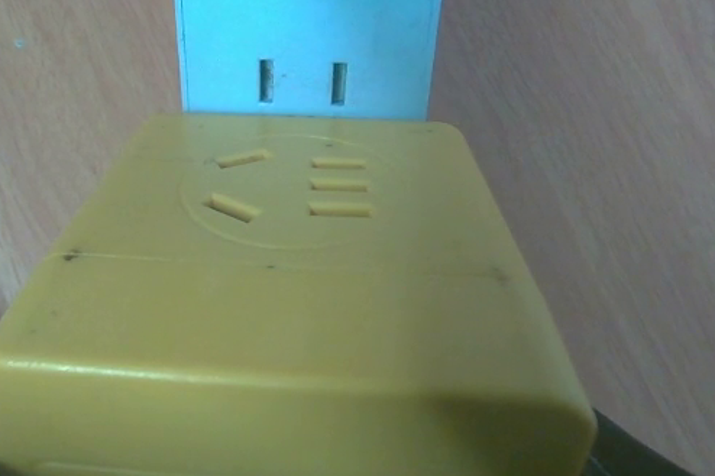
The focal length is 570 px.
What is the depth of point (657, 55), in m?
0.270
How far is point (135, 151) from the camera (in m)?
0.098
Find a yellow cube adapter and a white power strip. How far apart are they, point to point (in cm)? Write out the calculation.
Yellow cube adapter: at (287, 319), depth ≈ 6.3 cm
White power strip: at (323, 26), depth ≈ 10.9 cm
Offset in the image plane ≈ 4.4 cm
Depth offset = 10.9 − 6.3 = 4.6 cm
Distance = √(offset in the image plane² + depth offset²) = √(4.4² + 4.6²) = 6.4 cm
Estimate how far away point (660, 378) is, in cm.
24.3
